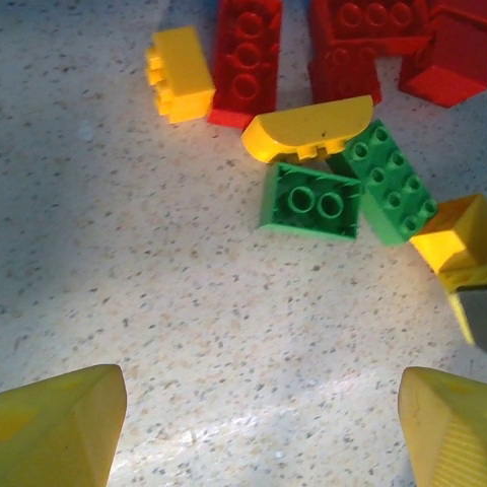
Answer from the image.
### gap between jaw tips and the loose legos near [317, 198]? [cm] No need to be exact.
Around 13 cm, I'd say.

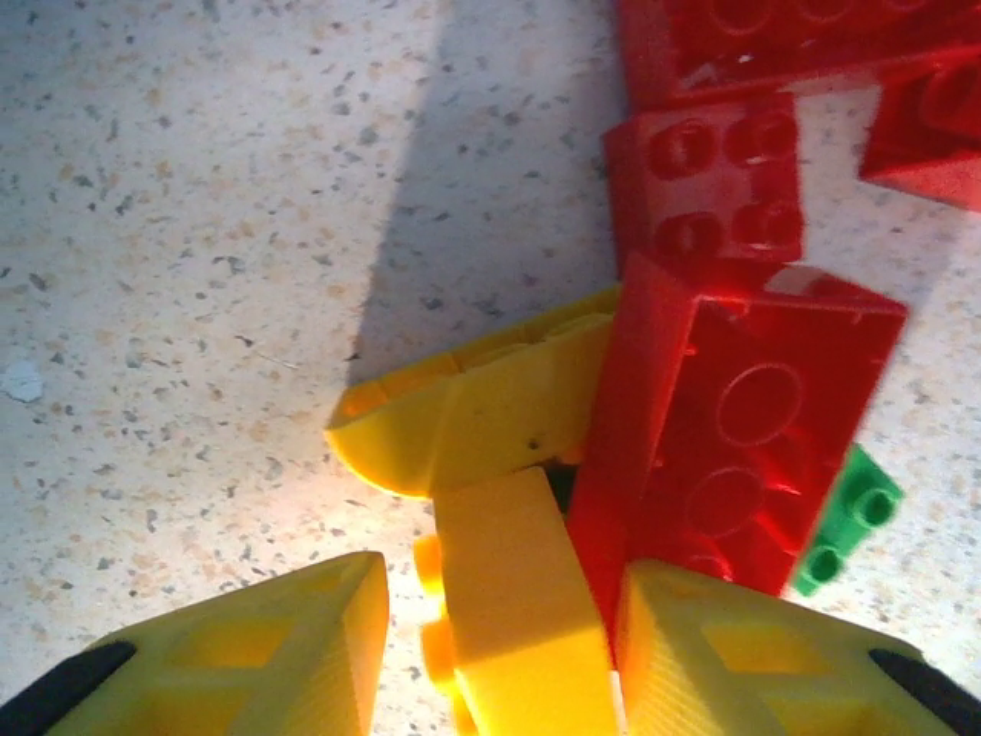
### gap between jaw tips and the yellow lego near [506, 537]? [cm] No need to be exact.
Around 1 cm, I'd say.

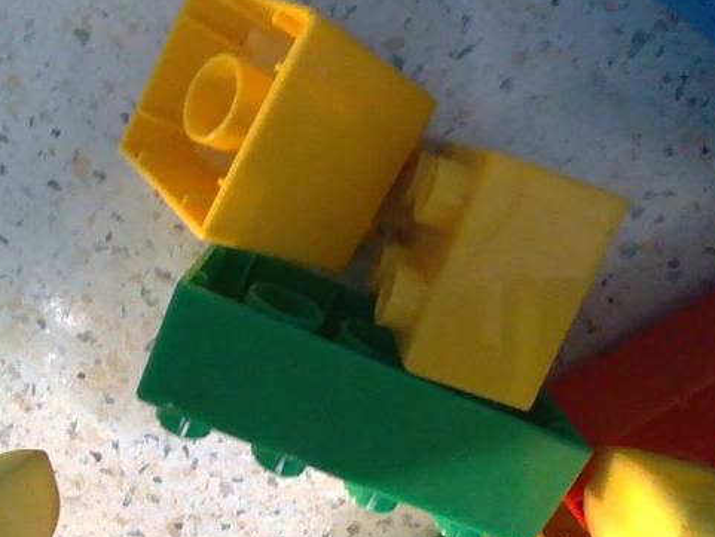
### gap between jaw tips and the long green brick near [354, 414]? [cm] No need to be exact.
Around 2 cm, I'd say.

